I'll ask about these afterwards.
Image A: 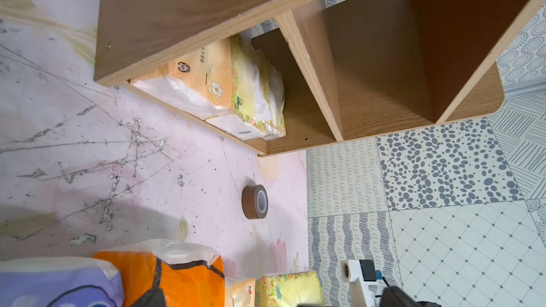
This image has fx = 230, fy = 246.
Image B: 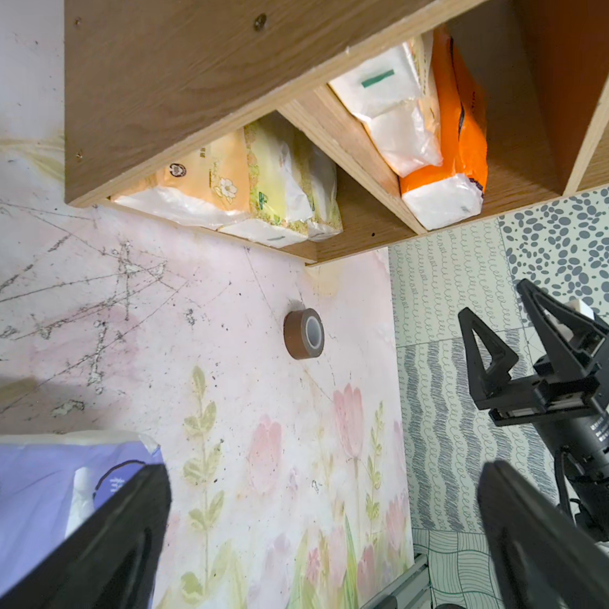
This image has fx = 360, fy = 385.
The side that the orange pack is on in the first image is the left.
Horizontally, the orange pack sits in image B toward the right.
